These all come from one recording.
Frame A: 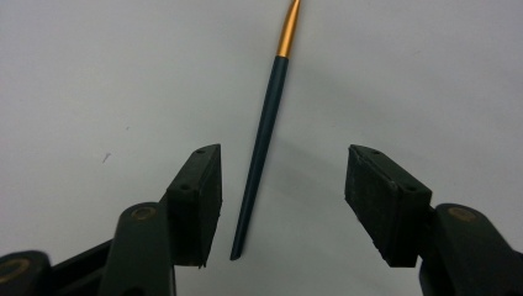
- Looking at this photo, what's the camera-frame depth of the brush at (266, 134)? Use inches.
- 5.4 inches
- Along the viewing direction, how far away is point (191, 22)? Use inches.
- 5.5 inches
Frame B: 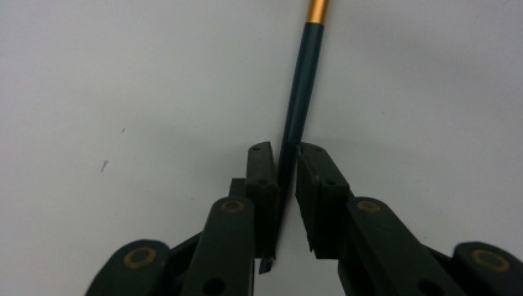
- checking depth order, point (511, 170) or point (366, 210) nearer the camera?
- point (366, 210)
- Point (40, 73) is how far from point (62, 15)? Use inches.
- 1.0 inches
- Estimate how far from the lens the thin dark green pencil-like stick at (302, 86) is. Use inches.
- 4.0 inches
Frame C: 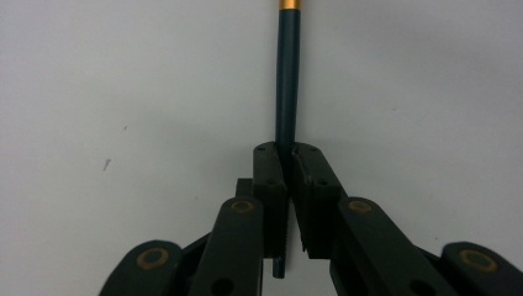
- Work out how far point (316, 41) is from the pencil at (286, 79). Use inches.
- 0.9 inches
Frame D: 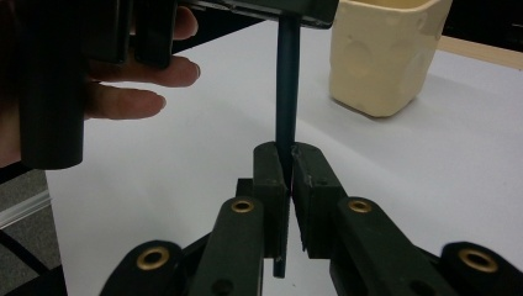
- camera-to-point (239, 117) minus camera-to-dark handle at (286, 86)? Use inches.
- 9.0 inches
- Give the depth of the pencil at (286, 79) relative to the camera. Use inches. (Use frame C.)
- 3.4 inches
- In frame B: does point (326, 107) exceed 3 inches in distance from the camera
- yes
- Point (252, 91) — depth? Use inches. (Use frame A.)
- 5.5 inches
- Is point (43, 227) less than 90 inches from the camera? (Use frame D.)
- yes
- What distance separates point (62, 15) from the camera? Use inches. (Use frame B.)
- 4.1 inches
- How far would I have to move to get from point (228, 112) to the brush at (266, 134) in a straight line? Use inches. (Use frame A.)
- 0.9 inches
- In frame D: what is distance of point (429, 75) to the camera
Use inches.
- 13.0 inches
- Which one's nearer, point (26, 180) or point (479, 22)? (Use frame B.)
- point (479, 22)
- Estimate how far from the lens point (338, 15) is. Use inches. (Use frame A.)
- 5.5 inches
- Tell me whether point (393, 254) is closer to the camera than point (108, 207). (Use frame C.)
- yes
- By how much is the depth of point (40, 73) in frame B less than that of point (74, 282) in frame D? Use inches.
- 3.1 inches
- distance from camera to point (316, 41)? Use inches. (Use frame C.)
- 3.8 inches
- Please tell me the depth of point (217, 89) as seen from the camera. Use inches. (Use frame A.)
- 5.5 inches
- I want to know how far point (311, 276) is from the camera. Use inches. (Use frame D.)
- 6.8 inches
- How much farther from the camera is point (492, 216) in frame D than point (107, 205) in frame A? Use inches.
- 2.0 inches
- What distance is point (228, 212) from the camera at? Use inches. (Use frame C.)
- 2.6 inches
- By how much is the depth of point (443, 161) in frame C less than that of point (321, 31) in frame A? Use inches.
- 1.4 inches
